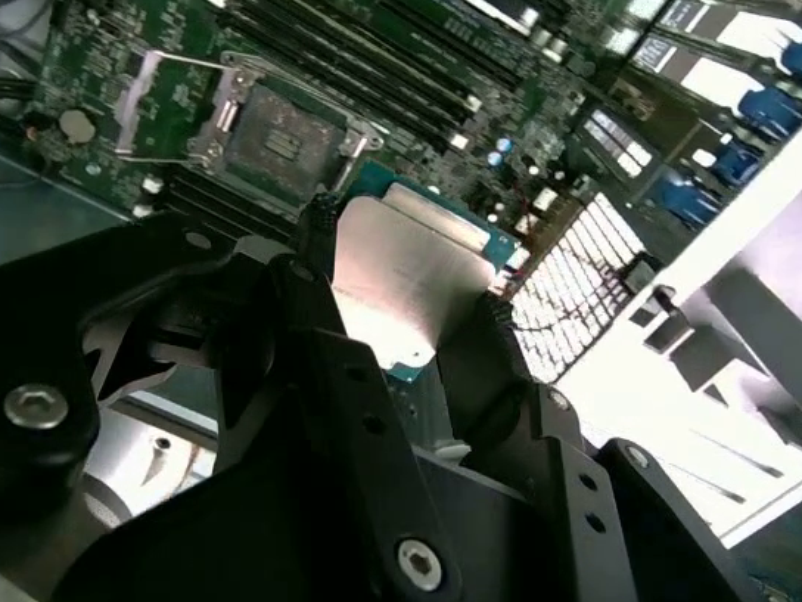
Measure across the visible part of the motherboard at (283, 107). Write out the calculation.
Real span ~ 32.9 cm
Edge pixels: (30, 107), (588, 107)
Span in pixels = 588 - 30 = 558 px
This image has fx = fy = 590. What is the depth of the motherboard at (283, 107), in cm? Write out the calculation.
Distance from the camera = focal length * real span / span in pixels = 590 * 32.9 / 558 = 34.8 cm
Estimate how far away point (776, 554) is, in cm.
178.7
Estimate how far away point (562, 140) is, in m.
0.341
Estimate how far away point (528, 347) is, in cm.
30.7
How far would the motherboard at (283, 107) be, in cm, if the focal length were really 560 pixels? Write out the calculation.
Distance from the camera = focal length * real span / span in pixels = 560 * 32.9 / 558 = 33.0 cm
